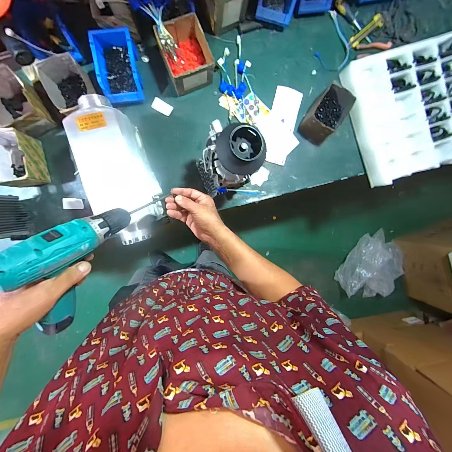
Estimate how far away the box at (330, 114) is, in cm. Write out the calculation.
Edges: (344, 88), (307, 140)
Physical size ~ 21.7 cm
Apparent size = sqrt((344 - 307)**2 + (140 - 88)**2) = 64 px
Focal length ~ 210 px
Depth = focal length * physical size / apparent size = 210 * 21.7 / 64 = 71.2 cm
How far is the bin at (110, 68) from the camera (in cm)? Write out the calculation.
Edges: (107, 29), (123, 104)
Physical size ~ 23.7 cm
Apparent size = sqrt((123 - 107)**2 + (104 - 29)**2) = 77 px
Depth = focal length * physical size / apparent size = 210 * 23.7 / 77 = 64.6 cm
